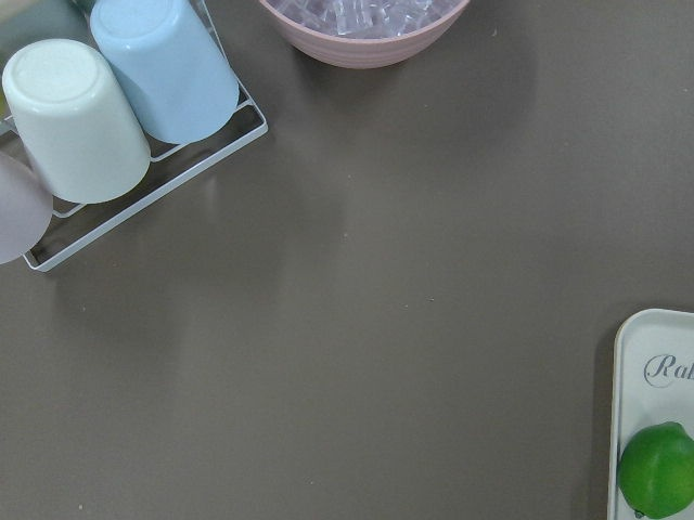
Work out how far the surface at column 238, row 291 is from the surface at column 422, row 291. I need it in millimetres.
152 millimetres
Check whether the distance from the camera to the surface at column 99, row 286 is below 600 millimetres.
yes
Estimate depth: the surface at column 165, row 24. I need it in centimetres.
28 centimetres
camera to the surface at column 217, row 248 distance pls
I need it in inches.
17 inches
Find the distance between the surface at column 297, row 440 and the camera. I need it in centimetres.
40 centimetres
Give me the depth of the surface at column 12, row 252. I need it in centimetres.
33 centimetres
